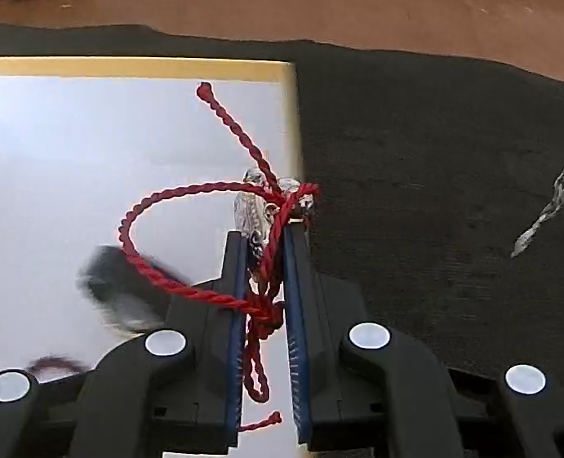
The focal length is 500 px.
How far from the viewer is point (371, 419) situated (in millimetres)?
73

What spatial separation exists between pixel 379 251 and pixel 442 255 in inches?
1.94

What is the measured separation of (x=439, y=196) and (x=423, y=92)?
0.403 feet

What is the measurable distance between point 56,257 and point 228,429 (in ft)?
0.971

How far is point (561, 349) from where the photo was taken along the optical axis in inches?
12.81

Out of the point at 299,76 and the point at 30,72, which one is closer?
the point at 30,72

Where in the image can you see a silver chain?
(562, 189)

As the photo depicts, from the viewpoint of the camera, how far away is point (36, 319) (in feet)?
0.997

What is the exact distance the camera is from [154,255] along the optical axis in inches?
13.39

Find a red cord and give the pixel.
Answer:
(175, 210)

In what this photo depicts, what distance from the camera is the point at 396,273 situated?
0.353m

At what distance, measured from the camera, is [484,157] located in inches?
16.41

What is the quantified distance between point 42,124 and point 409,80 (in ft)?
1.103

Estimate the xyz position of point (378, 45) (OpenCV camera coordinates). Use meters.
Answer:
(0.249, -0.457, 1.190)

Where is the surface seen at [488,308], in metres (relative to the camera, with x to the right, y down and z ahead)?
(0.149, 0.063, 0.342)

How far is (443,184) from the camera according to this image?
15.65 inches

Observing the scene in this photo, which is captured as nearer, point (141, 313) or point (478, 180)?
point (141, 313)

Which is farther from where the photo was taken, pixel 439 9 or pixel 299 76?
pixel 439 9

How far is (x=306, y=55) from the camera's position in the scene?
47.1cm

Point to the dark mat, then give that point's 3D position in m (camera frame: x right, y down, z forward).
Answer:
[460, 161], at (0.155, -0.054, 0.413)
